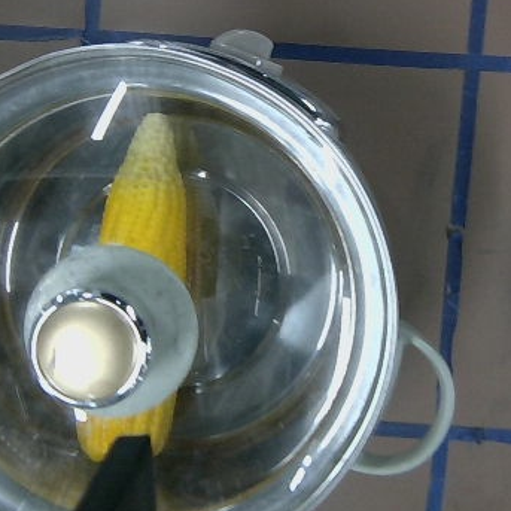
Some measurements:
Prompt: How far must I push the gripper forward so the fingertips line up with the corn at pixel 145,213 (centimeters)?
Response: About 19.5 cm along the axis.

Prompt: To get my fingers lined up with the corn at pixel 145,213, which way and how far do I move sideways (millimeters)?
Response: Around 95 mm left.

